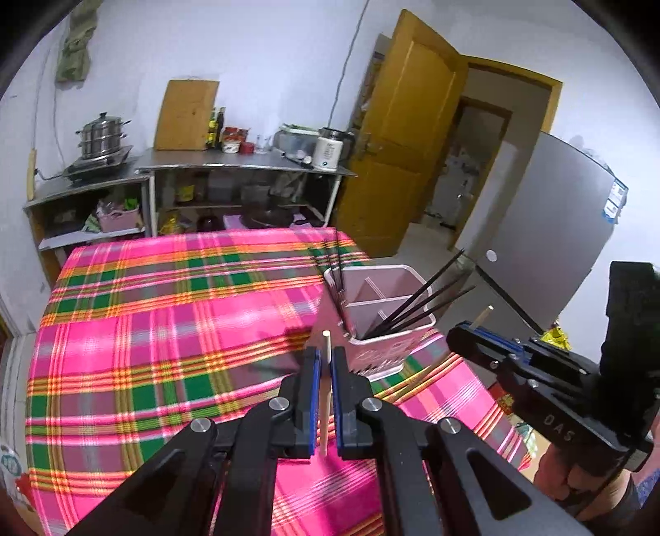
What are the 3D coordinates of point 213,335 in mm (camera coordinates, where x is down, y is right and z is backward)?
(70, -169, -349)

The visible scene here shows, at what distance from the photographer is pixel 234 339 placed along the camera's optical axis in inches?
13.97

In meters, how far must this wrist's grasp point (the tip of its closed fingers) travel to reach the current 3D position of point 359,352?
0.16

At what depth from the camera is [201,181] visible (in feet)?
4.20

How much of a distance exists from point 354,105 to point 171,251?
67.71 inches

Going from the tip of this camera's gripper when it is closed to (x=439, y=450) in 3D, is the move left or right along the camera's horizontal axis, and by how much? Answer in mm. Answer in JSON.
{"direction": "right", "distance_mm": 34}

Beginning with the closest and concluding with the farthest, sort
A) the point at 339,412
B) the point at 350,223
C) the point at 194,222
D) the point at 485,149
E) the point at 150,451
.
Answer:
the point at 339,412, the point at 150,451, the point at 194,222, the point at 350,223, the point at 485,149

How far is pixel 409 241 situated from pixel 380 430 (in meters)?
2.90

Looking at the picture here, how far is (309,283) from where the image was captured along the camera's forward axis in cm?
51.1

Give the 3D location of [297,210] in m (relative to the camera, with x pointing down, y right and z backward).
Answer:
(-0.533, -0.203, -1.658)

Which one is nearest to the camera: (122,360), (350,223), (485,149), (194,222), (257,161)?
(122,360)

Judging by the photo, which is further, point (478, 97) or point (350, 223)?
point (478, 97)

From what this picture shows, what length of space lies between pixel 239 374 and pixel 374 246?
191.0cm

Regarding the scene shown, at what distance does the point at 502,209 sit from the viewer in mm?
2278

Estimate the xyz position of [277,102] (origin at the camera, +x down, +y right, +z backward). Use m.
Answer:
(-1.179, -0.313, -1.271)

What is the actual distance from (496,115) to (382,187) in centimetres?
226.0

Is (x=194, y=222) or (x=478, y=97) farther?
(x=478, y=97)

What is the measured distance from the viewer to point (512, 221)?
34.95 inches

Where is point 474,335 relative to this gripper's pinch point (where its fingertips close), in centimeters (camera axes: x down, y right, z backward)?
(-0.5, 9.4, -1.0)

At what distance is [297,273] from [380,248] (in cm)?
173.8

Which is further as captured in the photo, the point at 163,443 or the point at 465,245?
the point at 465,245

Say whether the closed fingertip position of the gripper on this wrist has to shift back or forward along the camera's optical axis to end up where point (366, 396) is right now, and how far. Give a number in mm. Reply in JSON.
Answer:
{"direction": "back", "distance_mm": 46}

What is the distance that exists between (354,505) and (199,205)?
156.1cm

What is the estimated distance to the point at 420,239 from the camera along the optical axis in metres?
2.93

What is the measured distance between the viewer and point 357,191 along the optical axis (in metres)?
1.60

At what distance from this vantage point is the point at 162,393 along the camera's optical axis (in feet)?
0.83

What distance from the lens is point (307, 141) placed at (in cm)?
132.9
